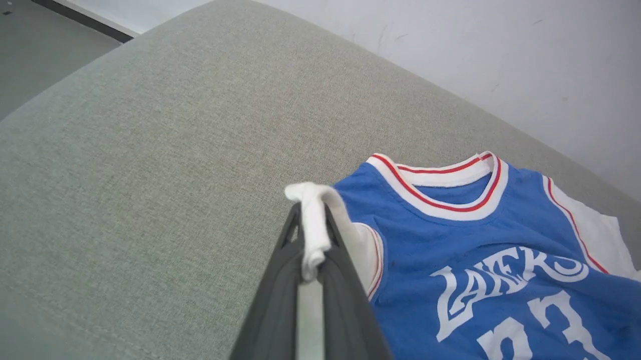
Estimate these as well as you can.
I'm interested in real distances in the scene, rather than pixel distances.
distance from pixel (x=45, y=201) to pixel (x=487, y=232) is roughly thirty-seven centimetres
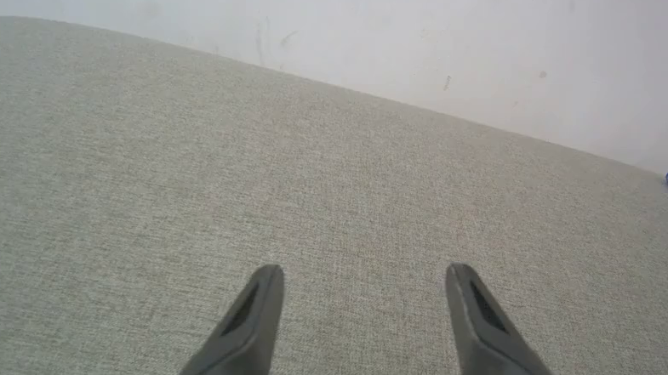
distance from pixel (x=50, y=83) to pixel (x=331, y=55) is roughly thirty-five centimetres
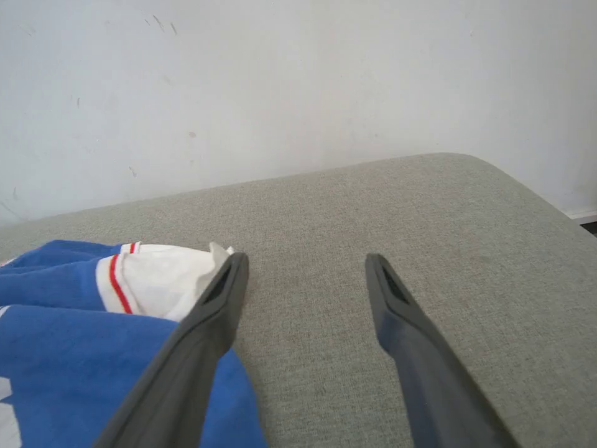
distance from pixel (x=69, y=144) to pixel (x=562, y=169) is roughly ninety-three centimetres
